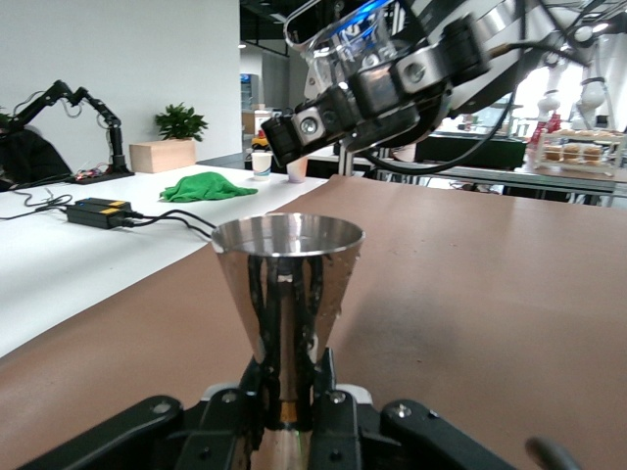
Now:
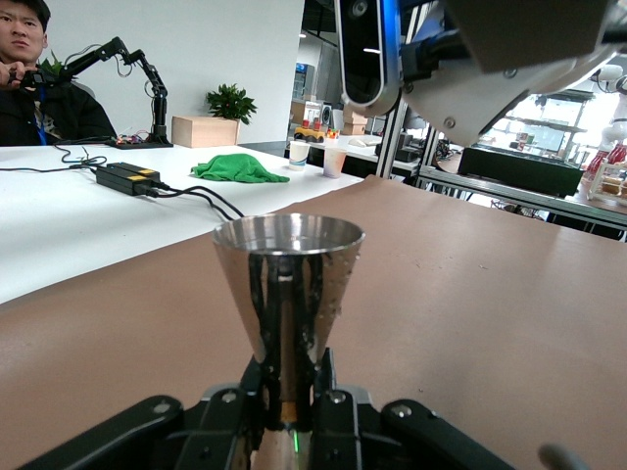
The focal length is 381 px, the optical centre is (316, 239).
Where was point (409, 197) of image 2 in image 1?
[374, 190]
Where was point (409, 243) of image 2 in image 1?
[382, 233]
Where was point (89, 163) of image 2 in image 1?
[54, 203]
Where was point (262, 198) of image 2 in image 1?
[235, 212]
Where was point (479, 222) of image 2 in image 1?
[442, 204]
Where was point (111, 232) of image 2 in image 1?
[97, 267]
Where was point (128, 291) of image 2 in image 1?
[132, 319]
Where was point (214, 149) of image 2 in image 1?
[177, 171]
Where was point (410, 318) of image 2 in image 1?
[398, 300]
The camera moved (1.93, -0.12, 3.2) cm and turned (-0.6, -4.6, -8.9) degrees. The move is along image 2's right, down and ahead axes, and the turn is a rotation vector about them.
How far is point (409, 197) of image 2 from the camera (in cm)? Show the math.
In image 1: (374, 190)
Lens distortion: small
With the camera's turn undone = (374, 190) rotated by (0.6, 4.6, 8.9) degrees = (413, 197)
Disparity in x = 413 − 409 = 4 px, too small to triangulate
Depth by eye ≈ 107.5 cm
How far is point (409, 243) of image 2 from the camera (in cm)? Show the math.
In image 1: (382, 233)
Lens distortion: small
With the camera's turn undone = (382, 233) rotated by (0.6, 4.6, 8.9) degrees = (414, 242)
Disparity in x = 414 − 409 = 5 px, too small to triangulate
Depth by eye ≈ 70.6 cm
